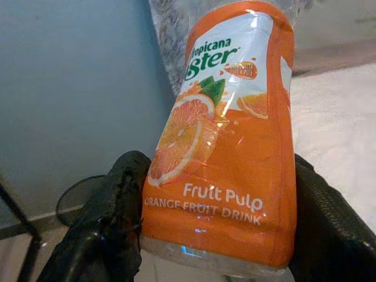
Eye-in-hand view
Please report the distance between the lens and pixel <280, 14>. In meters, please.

approx. 0.096 m

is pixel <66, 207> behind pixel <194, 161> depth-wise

yes

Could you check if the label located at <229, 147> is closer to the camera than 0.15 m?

yes

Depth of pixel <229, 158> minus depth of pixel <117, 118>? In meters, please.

approx. -0.826 m

